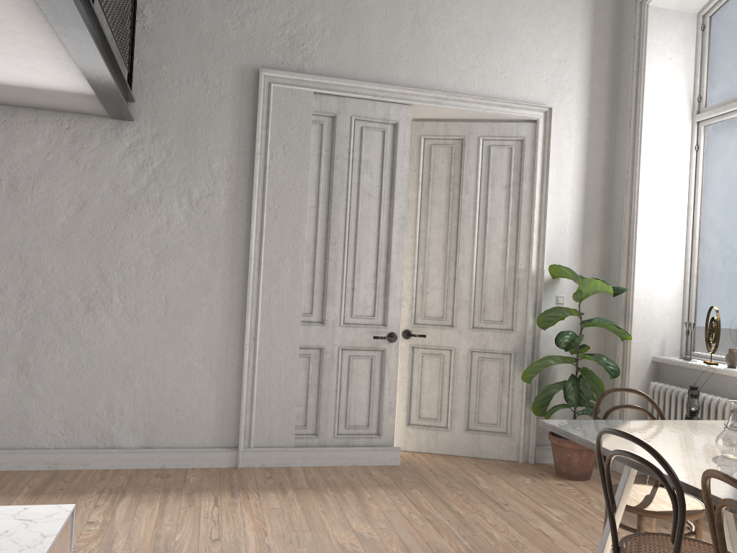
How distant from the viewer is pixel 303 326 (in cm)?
482

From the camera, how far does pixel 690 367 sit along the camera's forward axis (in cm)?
470

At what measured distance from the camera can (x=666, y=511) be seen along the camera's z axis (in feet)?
9.29

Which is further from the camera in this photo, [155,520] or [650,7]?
[650,7]

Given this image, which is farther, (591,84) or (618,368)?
(591,84)

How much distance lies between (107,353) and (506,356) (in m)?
3.09

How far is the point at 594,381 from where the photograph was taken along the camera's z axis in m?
5.03

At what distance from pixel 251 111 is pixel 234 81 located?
252 mm

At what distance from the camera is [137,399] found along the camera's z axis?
14.9 feet

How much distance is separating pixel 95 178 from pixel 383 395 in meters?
2.64

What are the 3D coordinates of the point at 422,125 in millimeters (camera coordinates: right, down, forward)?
(461, -1327, 5419)

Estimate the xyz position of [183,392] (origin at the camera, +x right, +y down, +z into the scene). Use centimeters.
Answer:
(-134, 79, 460)

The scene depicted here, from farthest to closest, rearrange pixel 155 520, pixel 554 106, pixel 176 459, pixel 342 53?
pixel 554 106, pixel 342 53, pixel 176 459, pixel 155 520

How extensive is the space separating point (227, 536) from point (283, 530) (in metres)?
0.31

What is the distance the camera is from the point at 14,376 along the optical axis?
4344 mm

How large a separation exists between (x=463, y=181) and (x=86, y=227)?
2941 mm

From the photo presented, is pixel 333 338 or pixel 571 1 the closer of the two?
pixel 333 338

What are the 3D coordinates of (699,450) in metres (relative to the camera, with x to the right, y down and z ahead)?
(1.35, 0.69, 2.60)

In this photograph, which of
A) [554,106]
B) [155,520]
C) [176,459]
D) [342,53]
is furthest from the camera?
[554,106]

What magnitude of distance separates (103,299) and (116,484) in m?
1.26

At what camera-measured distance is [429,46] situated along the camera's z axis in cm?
503

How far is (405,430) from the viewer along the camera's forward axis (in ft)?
17.7

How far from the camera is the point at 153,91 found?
4542 millimetres
